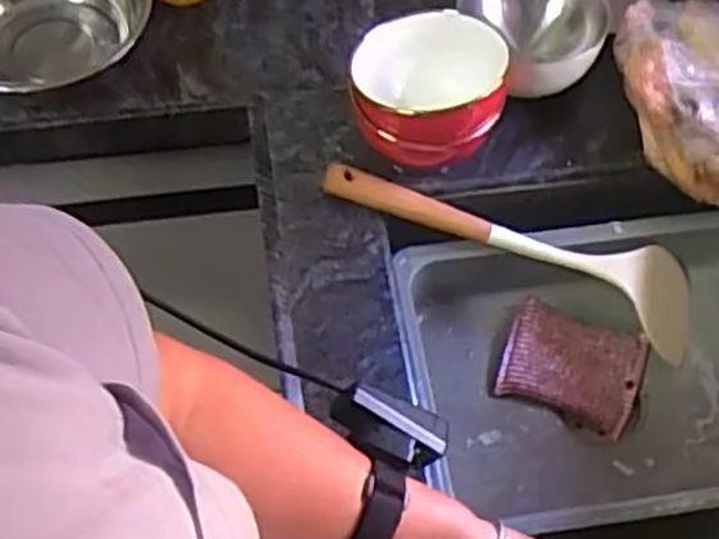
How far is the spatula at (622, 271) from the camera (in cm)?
76.5
